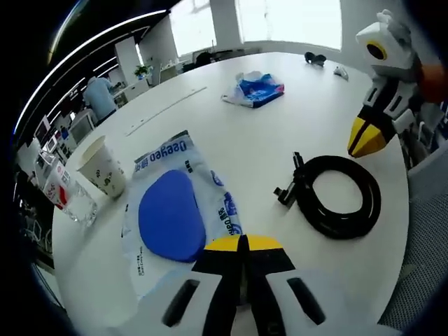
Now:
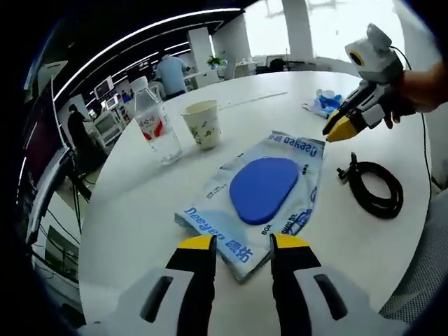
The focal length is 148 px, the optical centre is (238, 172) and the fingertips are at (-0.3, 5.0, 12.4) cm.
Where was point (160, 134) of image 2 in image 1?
[66, 199]
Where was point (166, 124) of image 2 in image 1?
[68, 185]
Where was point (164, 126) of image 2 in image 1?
[66, 189]
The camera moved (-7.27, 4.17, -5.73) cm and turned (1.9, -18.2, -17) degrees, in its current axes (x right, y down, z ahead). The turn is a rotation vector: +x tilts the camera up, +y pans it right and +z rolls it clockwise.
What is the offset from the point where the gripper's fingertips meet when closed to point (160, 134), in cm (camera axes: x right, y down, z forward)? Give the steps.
Same point in image 1: (66, 199)
Lens distortion: too large to triangulate
Depth by eye: about 22.8 cm
Right of the camera: about -13.6 cm
Down from the camera: about -6.7 cm
Offset = (right, down, depth) - fingertips = (-13.6, -6.7, 22.8) - (-0.3, 5.0, 12.4) = (-13.3, -11.7, 10.4) cm
Between the fingers? no
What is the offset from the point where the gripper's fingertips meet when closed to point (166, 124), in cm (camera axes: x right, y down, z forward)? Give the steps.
Same point in image 1: (68, 185)
Lens distortion: too large to triangulate
Depth by eye: about 23.2 cm
Right of the camera: about -12.7 cm
Down from the camera: about -8.6 cm
Offset = (right, down, depth) - fingertips = (-12.7, -8.6, 23.2) - (-0.3, 5.0, 12.4) = (-12.4, -13.6, 10.8) cm
Between the fingers? no
